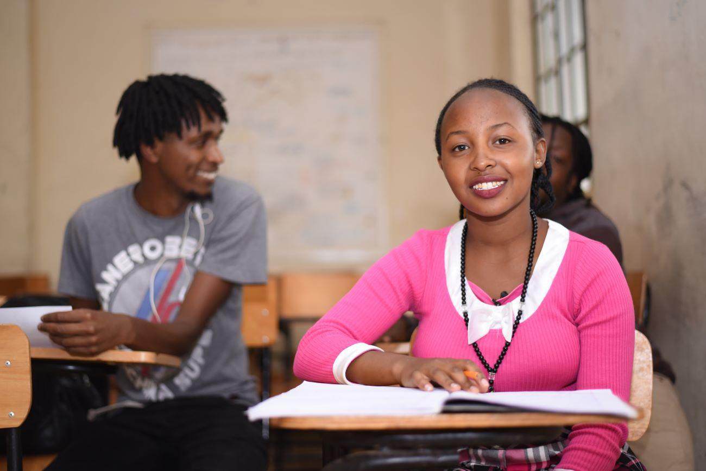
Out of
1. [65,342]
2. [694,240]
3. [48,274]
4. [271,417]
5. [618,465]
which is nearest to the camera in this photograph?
[271,417]

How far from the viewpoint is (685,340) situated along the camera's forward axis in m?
2.12

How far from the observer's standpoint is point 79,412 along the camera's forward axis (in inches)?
81.8

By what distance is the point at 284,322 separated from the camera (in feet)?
13.6

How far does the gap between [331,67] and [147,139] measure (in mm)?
3266

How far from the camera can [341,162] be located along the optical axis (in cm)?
521

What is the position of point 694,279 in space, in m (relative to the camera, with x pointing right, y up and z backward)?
(1.00, -0.13, -2.04)

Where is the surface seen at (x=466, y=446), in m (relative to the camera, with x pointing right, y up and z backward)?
(0.15, -0.28, -0.94)

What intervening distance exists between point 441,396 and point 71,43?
5.16m

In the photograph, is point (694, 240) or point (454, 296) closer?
point (454, 296)

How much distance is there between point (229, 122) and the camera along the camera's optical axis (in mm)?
5145

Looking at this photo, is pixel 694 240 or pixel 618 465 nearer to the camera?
pixel 618 465

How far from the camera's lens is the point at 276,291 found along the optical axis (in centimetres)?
375

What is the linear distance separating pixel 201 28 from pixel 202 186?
352cm

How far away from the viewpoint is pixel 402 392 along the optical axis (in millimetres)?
1010

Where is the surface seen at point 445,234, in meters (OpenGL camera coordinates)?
(0.20, 0.00, -1.48)

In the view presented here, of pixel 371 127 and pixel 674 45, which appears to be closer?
pixel 674 45

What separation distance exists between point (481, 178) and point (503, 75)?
151 inches

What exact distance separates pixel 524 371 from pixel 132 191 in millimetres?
1360

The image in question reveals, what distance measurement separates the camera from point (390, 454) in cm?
92

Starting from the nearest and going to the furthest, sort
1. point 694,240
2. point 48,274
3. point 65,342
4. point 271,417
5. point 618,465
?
point 271,417
point 618,465
point 65,342
point 694,240
point 48,274

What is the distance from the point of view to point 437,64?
522cm

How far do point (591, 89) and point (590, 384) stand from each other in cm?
217
